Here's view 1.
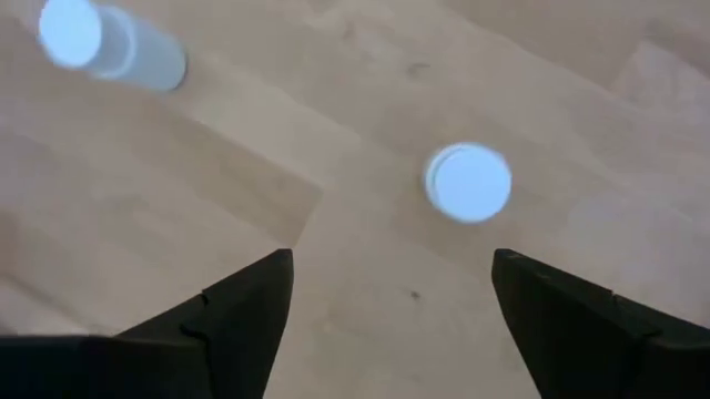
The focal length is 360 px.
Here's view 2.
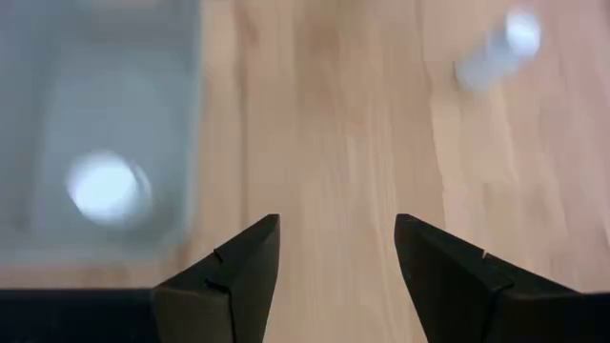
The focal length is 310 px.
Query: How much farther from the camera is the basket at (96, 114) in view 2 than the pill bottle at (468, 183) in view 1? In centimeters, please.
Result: 8.0 cm
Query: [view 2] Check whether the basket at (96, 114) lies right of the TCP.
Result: No
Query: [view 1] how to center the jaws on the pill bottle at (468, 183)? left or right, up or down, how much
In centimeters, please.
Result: 4.5 cm right / 0.1 cm up
